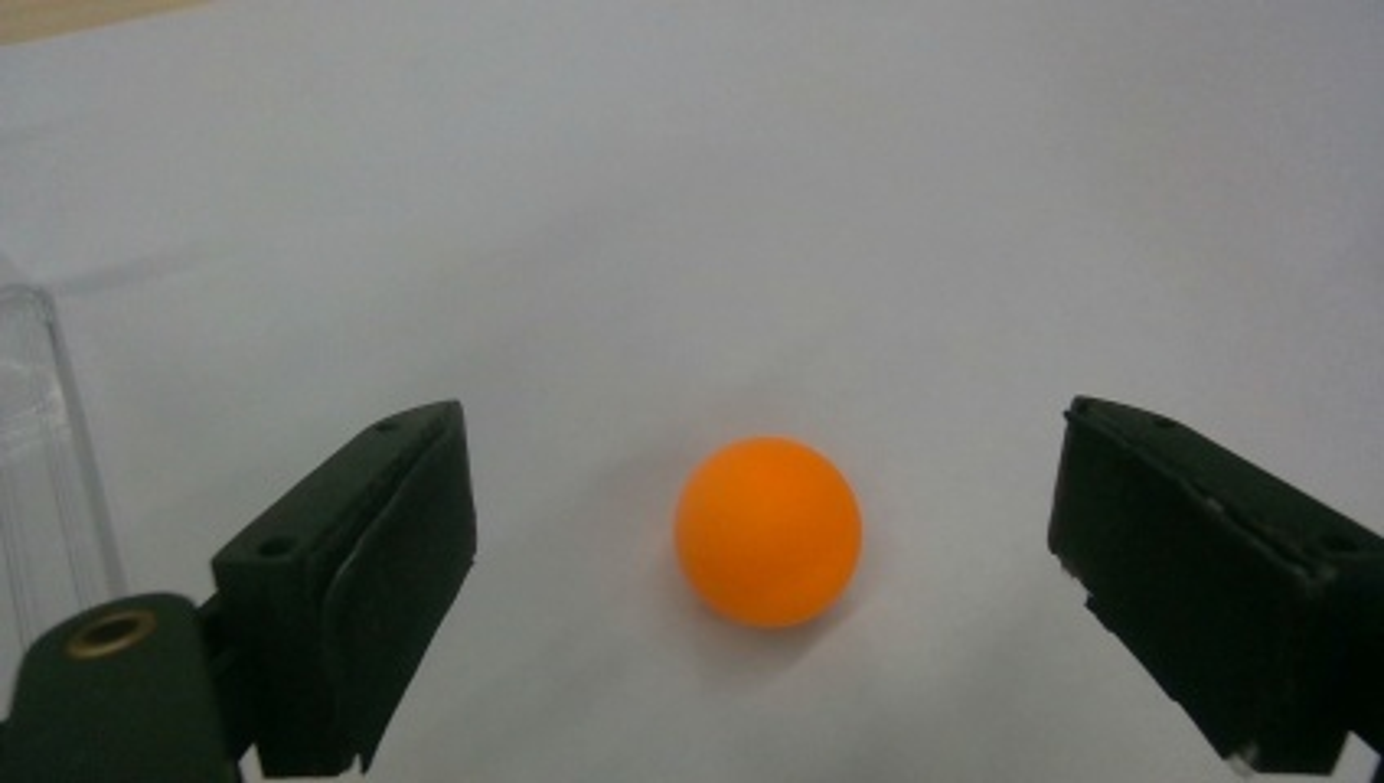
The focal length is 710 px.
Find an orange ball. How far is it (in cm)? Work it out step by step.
Position in the image: (765, 507)
Endpoints: (768, 438), (768, 624)
Apparent size = 624 - 438 = 186 px
Real size ≈ 3.8 cm
Distance from the camera = focal length * real size / apparent size = 710 * 3.8 / 186 = 14.5 cm
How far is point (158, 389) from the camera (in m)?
0.176
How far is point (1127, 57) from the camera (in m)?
0.301
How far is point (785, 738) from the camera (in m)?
0.152
